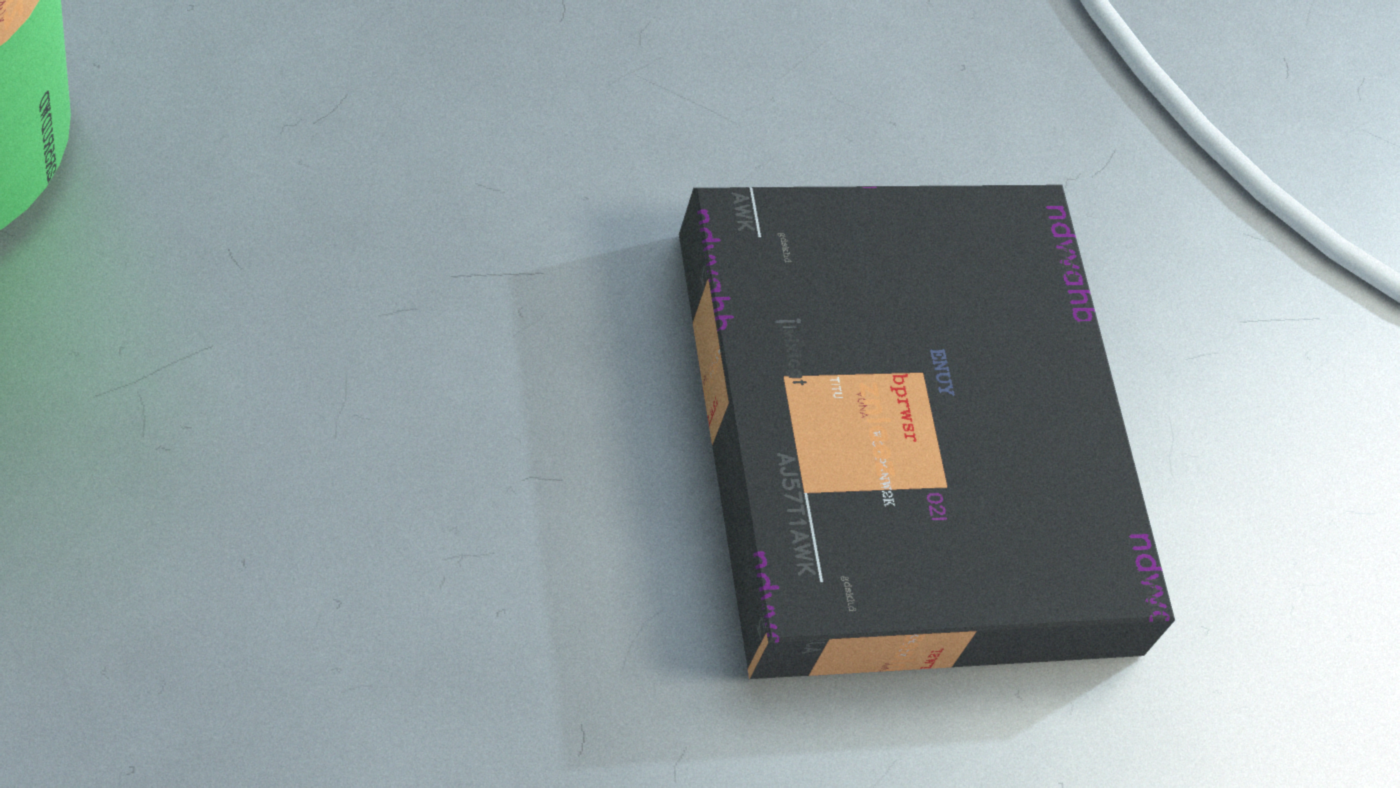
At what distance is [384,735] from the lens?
48.5cm

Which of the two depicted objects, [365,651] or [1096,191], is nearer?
[365,651]

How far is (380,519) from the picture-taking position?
1.676ft

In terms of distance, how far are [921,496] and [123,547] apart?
178 millimetres

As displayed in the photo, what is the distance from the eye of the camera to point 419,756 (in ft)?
1.59

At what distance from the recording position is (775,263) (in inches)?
21.23

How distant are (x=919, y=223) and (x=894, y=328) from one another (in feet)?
0.10

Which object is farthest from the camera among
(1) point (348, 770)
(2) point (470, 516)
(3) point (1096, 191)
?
(3) point (1096, 191)

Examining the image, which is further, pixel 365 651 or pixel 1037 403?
pixel 1037 403

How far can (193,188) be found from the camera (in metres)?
0.55

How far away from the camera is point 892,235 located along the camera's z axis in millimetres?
550

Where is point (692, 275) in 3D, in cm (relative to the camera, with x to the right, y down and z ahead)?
(-0.2, -2.9, 55.0)

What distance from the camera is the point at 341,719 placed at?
19.11 inches

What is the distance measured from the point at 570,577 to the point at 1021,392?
115 millimetres

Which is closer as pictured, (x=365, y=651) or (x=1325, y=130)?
(x=365, y=651)

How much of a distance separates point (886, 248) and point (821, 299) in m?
0.02

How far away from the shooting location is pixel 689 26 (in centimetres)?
59.9

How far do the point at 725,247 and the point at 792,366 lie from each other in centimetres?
3.5

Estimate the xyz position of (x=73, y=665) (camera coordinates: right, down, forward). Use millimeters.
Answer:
(-133, 58, 480)

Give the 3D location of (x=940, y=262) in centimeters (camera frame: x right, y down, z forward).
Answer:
(5.8, -3.2, 54.8)

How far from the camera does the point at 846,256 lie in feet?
1.78

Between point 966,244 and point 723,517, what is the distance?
9.2 cm

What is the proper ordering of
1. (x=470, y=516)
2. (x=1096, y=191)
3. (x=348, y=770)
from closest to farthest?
(x=348, y=770)
(x=470, y=516)
(x=1096, y=191)
